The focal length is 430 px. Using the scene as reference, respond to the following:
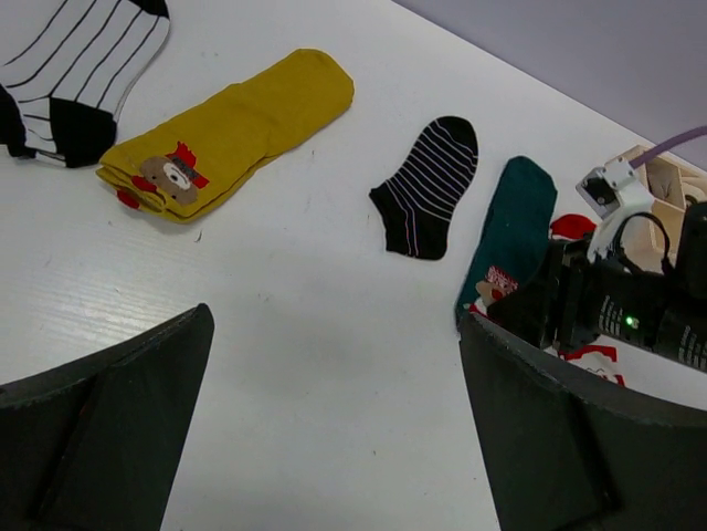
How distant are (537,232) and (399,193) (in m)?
0.19

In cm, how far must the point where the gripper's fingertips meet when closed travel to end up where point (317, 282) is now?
25.6

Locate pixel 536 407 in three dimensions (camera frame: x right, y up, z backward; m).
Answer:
(0.038, -0.029, -0.089)

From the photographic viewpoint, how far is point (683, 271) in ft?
0.94

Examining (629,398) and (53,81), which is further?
(53,81)

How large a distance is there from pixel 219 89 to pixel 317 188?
0.14 m

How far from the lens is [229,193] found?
0.39 meters

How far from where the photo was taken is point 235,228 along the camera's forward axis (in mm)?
390

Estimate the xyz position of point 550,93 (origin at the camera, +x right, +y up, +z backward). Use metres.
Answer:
(0.291, 0.255, -0.627)

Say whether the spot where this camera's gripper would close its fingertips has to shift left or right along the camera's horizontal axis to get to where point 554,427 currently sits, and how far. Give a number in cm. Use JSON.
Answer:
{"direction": "right", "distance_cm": 4.4}

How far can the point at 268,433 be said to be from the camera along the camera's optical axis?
351mm

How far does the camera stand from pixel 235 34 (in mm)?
448

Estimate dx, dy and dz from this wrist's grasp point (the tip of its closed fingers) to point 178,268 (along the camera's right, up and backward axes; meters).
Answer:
(-0.139, 0.018, -0.212)

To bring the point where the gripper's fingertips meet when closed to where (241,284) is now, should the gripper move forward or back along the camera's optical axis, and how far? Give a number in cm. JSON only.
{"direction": "forward", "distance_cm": 22.8}

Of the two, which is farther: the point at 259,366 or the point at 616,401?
the point at 259,366

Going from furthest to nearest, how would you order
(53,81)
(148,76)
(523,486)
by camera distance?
(148,76) > (53,81) > (523,486)

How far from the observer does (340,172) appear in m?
0.45

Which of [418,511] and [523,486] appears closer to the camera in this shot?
[523,486]

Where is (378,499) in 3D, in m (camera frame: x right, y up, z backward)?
(0.023, -0.198, -0.369)

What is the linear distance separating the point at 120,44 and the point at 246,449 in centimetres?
37.1

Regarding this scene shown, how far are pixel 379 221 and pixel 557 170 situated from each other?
0.968ft

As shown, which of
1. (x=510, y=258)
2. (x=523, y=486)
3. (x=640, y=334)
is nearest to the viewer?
(x=523, y=486)

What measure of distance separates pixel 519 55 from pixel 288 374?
0.53 metres

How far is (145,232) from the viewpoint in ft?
1.18

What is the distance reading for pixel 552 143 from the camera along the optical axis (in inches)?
23.44

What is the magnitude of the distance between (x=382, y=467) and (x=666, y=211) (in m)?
0.50

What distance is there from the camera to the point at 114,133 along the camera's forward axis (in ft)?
1.20
